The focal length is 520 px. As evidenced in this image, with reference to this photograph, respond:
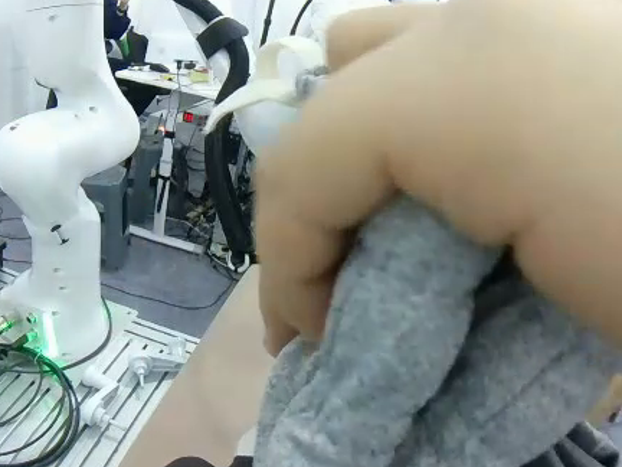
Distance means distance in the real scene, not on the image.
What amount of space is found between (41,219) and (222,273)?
74.83 inches

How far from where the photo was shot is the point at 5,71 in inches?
111.15

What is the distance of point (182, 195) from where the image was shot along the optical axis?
8.707 ft

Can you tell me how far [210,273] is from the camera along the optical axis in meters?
2.498

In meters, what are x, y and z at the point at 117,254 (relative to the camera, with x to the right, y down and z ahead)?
(-0.885, 0.091, 2.270)

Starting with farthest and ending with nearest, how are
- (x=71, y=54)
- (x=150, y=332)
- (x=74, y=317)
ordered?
(x=150, y=332) → (x=74, y=317) → (x=71, y=54)

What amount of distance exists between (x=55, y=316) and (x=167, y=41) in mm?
2423

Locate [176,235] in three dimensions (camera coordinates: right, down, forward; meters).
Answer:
(-0.700, 0.009, 2.651)

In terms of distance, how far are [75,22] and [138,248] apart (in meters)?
2.038

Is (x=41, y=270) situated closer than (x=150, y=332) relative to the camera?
Yes

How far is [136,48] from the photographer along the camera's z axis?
9.077ft

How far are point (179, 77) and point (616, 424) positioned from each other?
2590 mm

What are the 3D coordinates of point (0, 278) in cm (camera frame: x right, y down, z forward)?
(-59.9, 8.2, 88.0)

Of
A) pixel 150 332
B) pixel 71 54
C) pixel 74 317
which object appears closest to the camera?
pixel 71 54

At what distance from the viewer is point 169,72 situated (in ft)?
7.870

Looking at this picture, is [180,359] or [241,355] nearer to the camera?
[241,355]

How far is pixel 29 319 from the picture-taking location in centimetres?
72.5

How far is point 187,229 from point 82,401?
2.050 metres

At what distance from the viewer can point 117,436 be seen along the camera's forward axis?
0.667 m

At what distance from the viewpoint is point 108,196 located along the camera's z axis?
2133mm

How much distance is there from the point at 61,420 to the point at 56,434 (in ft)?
0.088

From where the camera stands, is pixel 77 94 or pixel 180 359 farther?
pixel 180 359

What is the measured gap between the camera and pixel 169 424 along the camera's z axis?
0.525m
